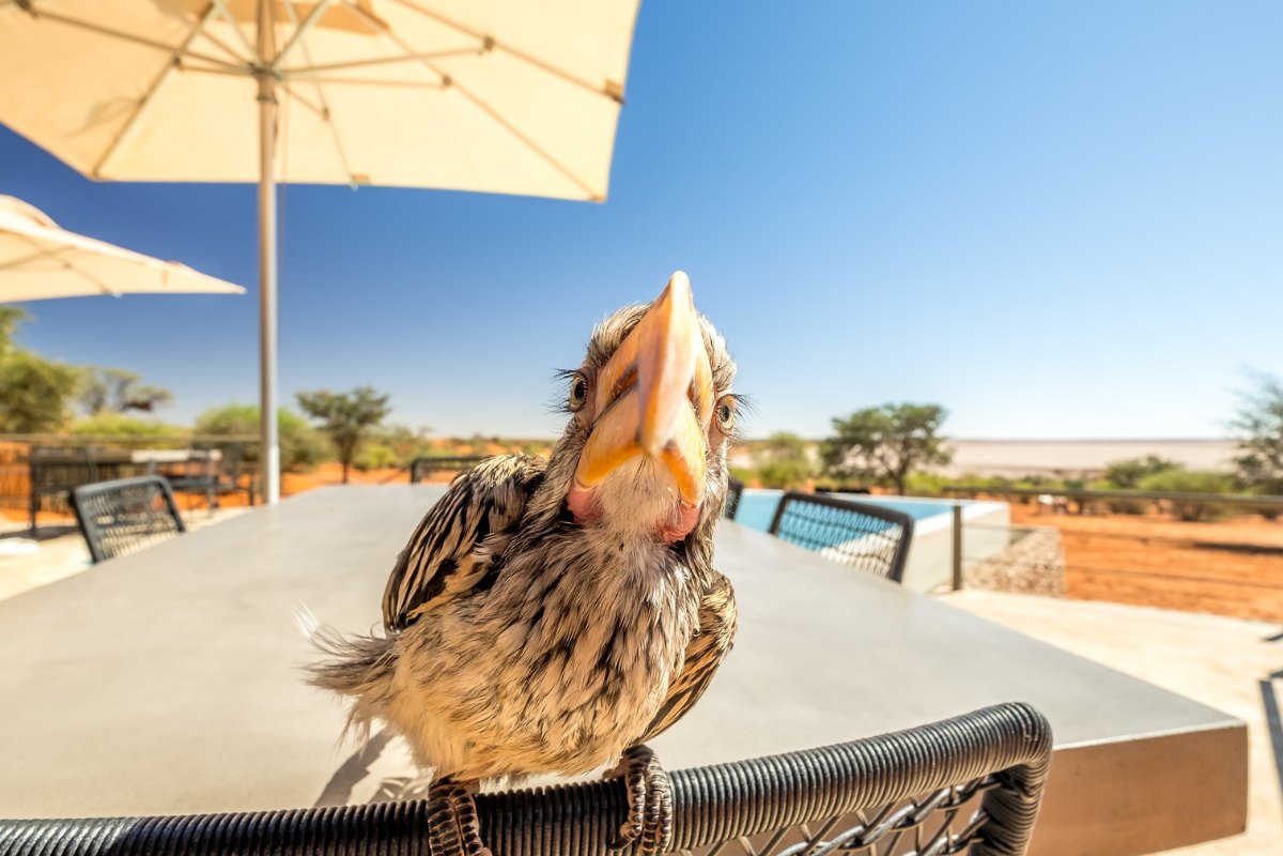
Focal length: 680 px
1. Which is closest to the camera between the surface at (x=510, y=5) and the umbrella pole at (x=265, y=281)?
surface at (x=510, y=5)
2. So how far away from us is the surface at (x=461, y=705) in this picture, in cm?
44.9
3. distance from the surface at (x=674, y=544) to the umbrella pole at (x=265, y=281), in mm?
2552
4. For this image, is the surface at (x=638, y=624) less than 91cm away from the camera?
Yep
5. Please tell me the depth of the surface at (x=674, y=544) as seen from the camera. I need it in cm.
48.8
